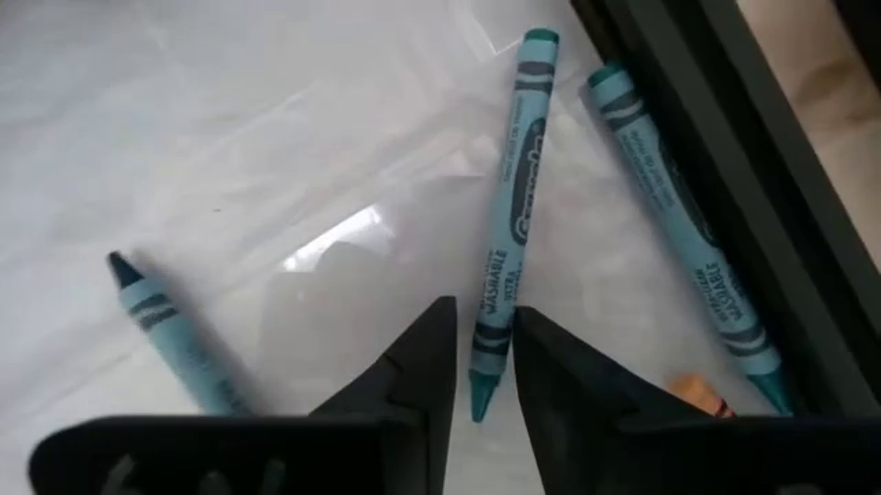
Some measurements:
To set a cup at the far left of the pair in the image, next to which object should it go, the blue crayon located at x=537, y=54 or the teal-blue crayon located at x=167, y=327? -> the teal-blue crayon
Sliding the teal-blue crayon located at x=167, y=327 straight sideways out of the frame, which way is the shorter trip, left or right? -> left
